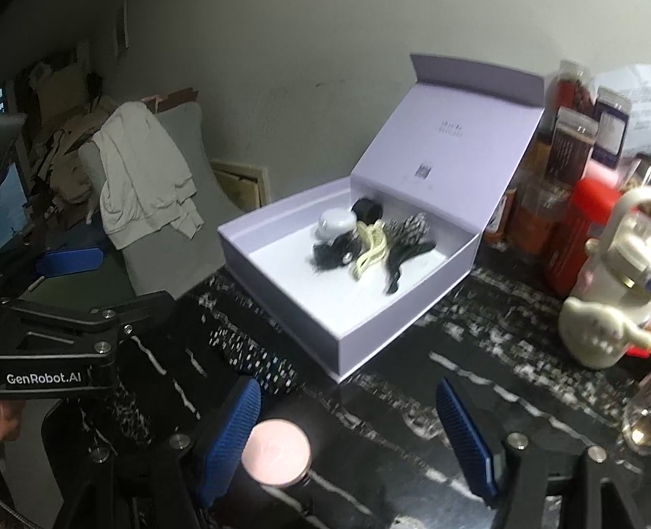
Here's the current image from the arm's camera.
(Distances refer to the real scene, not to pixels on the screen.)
the spot at (382, 268) ↔ the spot at (166, 401) distance: 28.3 centimeters
camera range gap the spot at (507, 313) over the spot at (332, 342): 7.1 centimeters
camera distance difference the spot at (382, 268) vs the spot at (359, 440): 15.8 centimeters
the spot at (495, 153) depth estimate: 32.7 centimeters
the spot at (166, 401) range from camera: 23.1 centimeters
